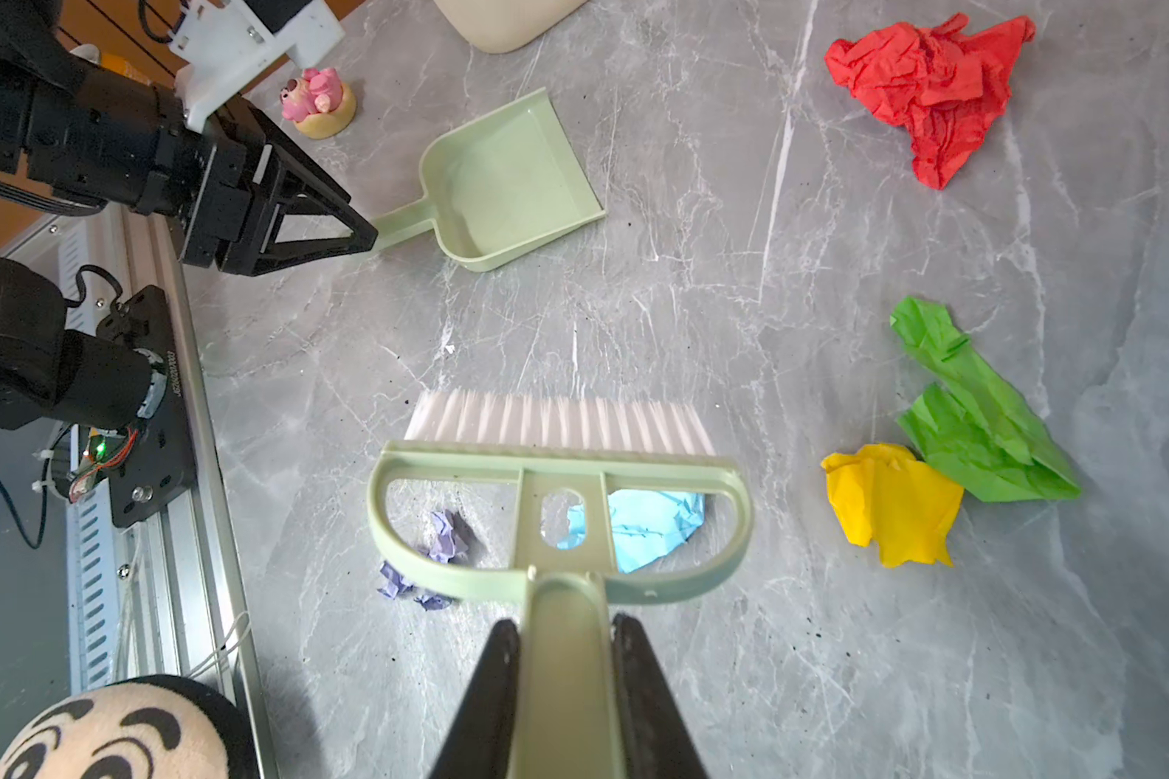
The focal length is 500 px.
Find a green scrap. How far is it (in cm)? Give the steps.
Position in the image: (979, 437)
Edges: (923, 457), (1007, 383)
Apparent span = sqrt((1007 - 923)^2 + (457 - 383)^2) = 112 px
Actual span ≈ 5.6 cm
Depth = focal length * actual span / apparent span = 500 * 5.6 / 112 = 25.0 cm
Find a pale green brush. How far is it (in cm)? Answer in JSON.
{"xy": [566, 775], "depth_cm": 6.2}
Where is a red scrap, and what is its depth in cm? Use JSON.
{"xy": [925, 77], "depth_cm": 28.0}
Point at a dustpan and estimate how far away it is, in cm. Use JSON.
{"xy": [507, 195], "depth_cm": 37.9}
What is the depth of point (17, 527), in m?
0.414
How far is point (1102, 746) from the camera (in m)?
0.200
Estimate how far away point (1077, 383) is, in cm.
24.1
